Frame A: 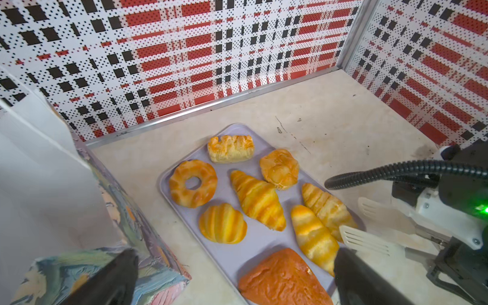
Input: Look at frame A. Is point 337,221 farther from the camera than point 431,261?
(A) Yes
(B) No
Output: (A) Yes
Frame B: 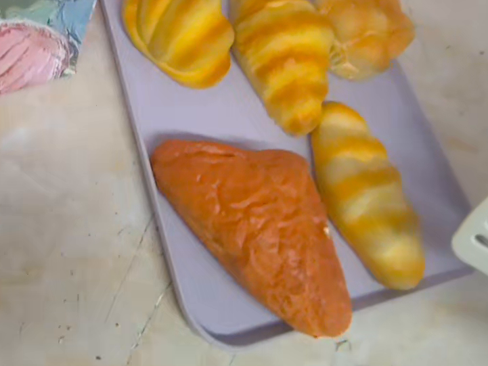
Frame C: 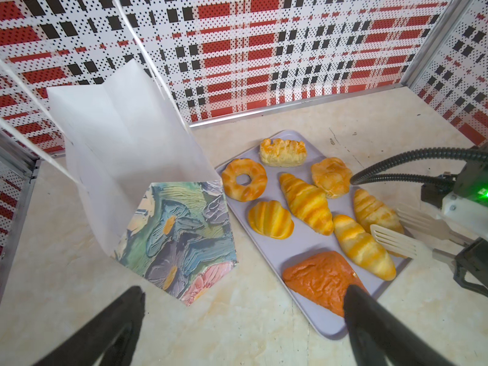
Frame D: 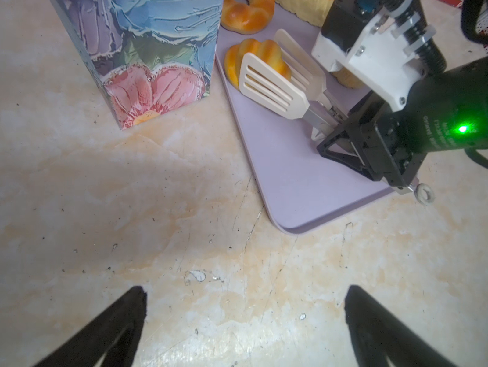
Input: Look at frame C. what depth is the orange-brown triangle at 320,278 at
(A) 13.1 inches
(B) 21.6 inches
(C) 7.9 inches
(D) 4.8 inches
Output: (A) 13.1 inches
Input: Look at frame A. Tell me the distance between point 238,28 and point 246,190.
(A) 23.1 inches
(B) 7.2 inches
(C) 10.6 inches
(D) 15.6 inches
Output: (D) 15.6 inches
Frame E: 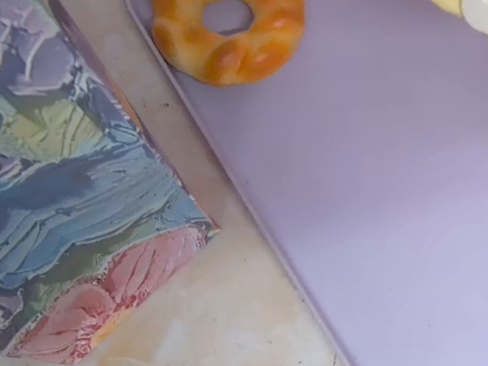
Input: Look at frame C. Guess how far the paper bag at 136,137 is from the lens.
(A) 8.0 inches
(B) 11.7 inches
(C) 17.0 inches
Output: (B) 11.7 inches
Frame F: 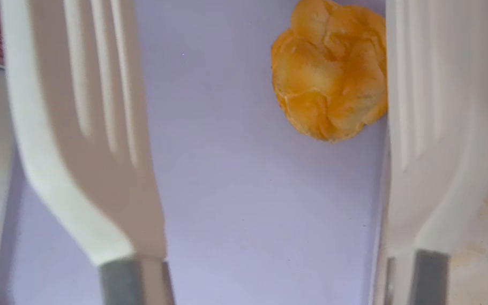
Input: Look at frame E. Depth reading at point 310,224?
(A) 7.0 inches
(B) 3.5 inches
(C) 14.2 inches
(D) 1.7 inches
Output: (C) 14.2 inches
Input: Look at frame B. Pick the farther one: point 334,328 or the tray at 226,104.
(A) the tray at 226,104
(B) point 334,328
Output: (A) the tray at 226,104
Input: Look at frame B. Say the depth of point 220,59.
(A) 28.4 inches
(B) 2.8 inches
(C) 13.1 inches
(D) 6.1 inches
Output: (C) 13.1 inches
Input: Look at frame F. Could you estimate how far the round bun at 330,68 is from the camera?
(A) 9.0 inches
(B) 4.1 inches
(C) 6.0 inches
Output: (A) 9.0 inches
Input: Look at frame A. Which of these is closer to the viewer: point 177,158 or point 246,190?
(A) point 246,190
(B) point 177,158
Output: (A) point 246,190
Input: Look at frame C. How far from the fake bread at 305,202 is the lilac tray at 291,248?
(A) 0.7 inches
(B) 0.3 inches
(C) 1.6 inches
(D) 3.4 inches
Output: (D) 3.4 inches
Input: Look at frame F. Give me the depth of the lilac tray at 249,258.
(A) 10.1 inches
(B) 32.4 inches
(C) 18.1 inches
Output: (A) 10.1 inches
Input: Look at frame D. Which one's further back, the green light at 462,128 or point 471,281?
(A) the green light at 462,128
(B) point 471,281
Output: (B) point 471,281
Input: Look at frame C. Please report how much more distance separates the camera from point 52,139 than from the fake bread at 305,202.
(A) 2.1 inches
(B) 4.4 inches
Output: (B) 4.4 inches
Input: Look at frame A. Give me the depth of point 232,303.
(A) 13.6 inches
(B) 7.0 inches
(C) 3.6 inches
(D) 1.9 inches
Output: (A) 13.6 inches
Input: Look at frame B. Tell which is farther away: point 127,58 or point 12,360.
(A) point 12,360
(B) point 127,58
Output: (B) point 127,58
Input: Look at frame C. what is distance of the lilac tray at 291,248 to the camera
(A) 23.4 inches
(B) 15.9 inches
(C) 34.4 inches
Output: (B) 15.9 inches
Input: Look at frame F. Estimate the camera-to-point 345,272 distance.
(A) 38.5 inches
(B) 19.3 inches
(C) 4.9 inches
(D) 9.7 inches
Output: (D) 9.7 inches
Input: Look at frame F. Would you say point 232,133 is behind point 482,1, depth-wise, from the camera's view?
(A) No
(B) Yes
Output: (B) Yes
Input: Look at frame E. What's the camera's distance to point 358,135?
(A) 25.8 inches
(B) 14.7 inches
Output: (B) 14.7 inches
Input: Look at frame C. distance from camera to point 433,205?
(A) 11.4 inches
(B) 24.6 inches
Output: (A) 11.4 inches
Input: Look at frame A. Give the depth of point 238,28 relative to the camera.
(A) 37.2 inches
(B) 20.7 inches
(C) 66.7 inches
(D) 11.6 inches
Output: (B) 20.7 inches
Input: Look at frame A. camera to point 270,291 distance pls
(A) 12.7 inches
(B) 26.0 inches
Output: (A) 12.7 inches
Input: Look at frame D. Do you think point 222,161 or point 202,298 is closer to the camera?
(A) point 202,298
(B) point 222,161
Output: (A) point 202,298
